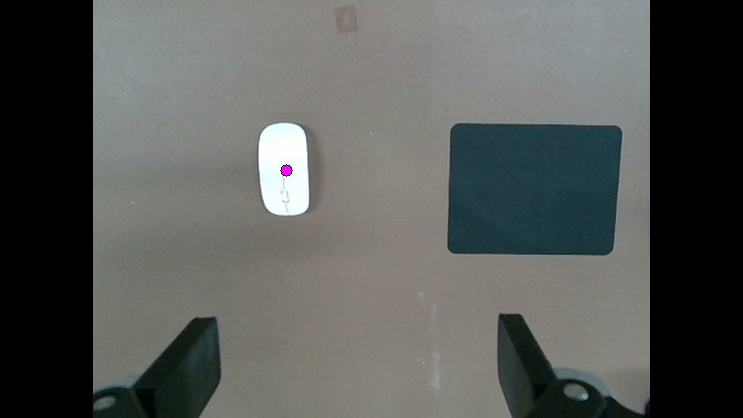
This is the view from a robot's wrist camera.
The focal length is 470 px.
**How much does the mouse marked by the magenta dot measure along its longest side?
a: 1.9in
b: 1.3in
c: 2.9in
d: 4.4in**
d: 4.4in

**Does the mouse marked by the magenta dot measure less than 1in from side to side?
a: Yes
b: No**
b: No

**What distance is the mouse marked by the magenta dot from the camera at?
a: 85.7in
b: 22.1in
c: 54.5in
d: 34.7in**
b: 22.1in

